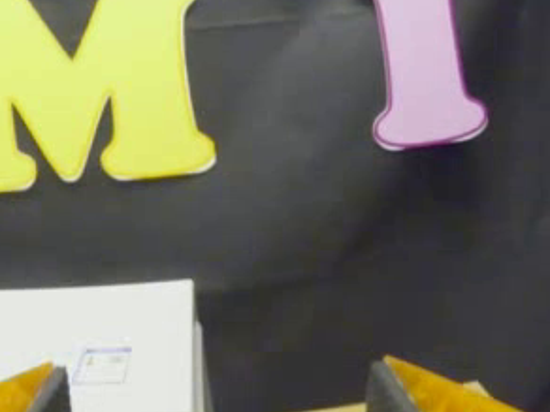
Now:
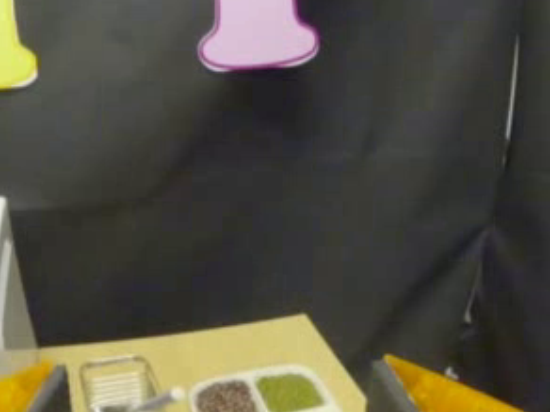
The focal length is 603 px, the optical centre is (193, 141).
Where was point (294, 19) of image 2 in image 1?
[463, 94]
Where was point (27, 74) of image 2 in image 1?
[206, 159]
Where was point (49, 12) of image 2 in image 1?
[225, 97]
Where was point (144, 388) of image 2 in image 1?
out of view
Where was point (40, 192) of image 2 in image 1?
[226, 274]
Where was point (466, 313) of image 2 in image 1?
out of view
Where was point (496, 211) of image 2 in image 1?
out of view
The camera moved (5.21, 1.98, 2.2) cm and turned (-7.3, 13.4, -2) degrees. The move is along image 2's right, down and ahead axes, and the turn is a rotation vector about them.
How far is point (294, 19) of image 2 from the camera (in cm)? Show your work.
Match in image 1: (463, 94)
Lens distortion: too large to triangulate
Estimated depth ≈ 82.1 cm
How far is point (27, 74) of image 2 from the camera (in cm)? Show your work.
Match in image 1: (206, 159)
Lens distortion: too large to triangulate
Estimated depth ≈ 77.2 cm
